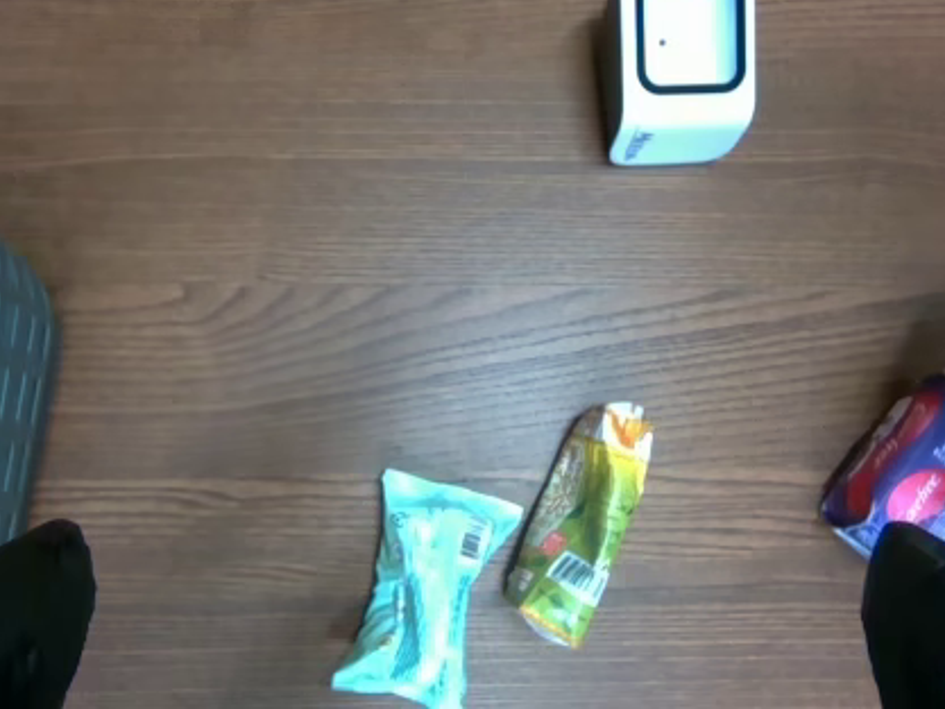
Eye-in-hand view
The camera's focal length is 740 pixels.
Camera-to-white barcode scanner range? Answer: 18.4 inches.
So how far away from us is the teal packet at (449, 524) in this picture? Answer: 17.0 inches.
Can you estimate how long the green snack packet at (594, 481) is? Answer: 5.3 inches.
